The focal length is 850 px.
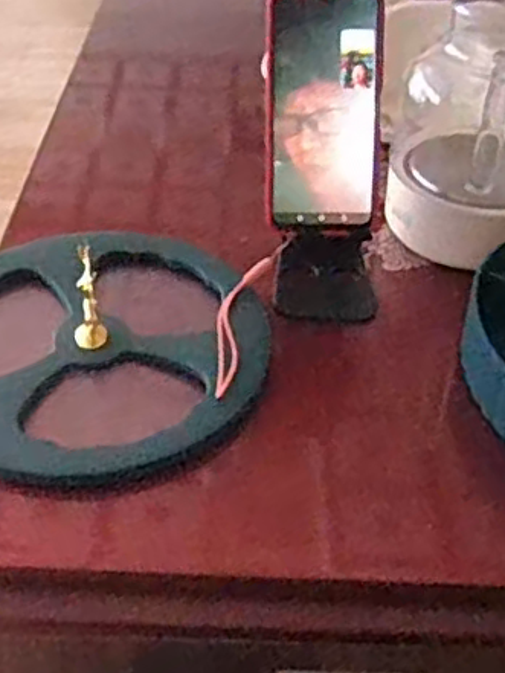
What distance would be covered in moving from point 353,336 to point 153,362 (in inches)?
6.32

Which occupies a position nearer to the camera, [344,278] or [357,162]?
[357,162]

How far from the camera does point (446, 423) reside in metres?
0.624

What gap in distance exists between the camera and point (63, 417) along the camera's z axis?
537 millimetres

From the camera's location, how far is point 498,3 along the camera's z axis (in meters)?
0.635

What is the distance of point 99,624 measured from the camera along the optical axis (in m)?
0.481

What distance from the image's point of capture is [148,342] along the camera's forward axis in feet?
1.906

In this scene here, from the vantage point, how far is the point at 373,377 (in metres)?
0.636

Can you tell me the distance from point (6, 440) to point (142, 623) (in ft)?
0.431

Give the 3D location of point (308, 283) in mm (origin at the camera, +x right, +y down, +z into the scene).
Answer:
(43, -41, 645)

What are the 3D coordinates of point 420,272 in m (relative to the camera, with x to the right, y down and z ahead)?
(0.130, -0.050, 0.664)

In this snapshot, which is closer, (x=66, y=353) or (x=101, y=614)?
(x=101, y=614)

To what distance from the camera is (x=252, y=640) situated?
49.8 centimetres

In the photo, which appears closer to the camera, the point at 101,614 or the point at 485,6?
the point at 101,614

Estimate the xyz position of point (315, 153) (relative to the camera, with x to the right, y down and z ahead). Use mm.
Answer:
(43, -124, 571)

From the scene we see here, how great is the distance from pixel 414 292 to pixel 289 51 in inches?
8.41

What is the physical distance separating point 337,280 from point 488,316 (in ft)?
0.435

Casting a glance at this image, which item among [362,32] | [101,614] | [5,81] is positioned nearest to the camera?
[101,614]

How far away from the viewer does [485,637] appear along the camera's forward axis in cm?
49.4

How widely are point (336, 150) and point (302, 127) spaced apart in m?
0.028

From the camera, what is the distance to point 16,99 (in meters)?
2.363

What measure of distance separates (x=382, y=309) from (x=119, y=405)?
22.2 centimetres

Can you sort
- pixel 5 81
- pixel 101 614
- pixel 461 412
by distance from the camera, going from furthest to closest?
pixel 5 81 > pixel 461 412 > pixel 101 614
